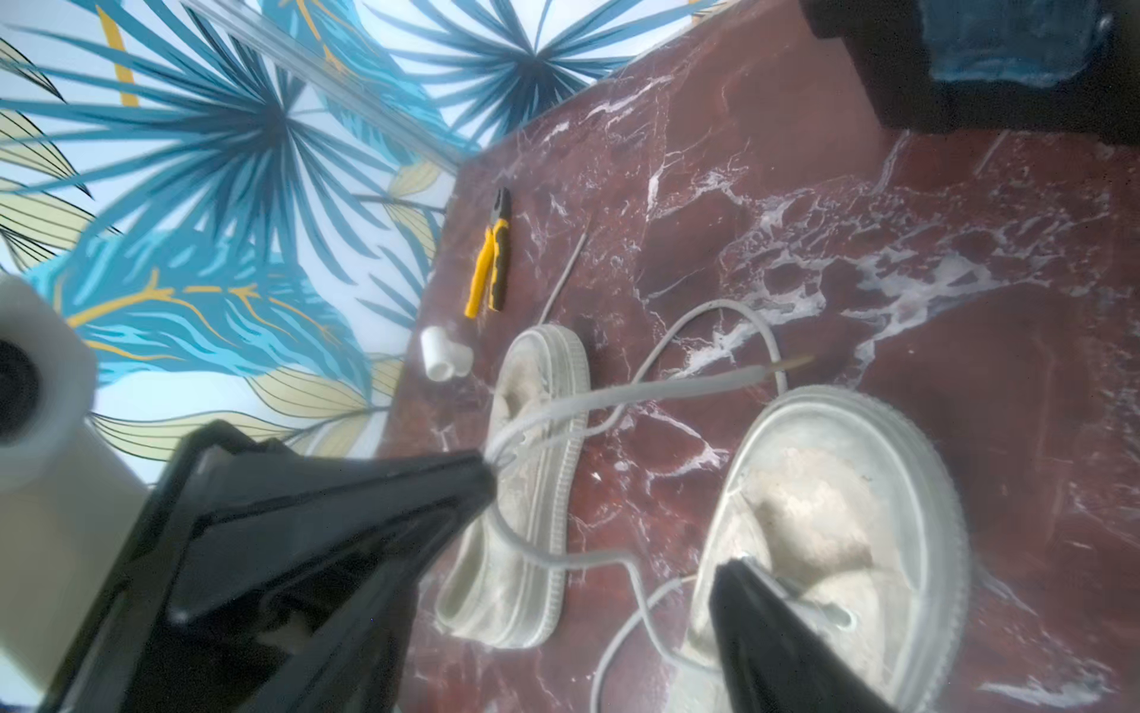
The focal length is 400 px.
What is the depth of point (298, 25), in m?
0.57
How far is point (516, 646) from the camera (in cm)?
31.0
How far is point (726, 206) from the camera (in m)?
0.31
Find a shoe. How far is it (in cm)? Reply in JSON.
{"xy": [837, 508], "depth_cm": 18.3}
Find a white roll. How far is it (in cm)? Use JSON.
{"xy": [449, 357], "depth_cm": 49.4}
